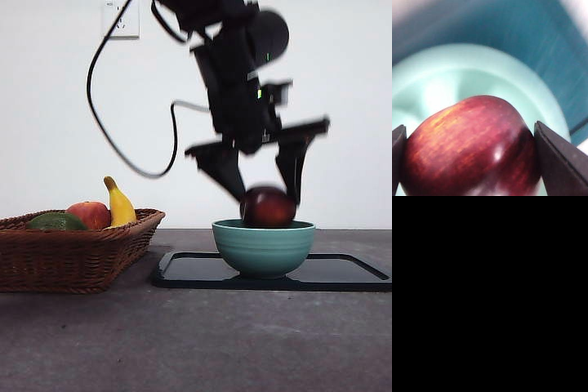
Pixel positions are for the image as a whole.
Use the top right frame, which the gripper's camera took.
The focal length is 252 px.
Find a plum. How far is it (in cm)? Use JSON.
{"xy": [472, 150], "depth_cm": 9.4}
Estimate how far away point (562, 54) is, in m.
0.209
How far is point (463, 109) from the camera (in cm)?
10.7
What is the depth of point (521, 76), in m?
0.204
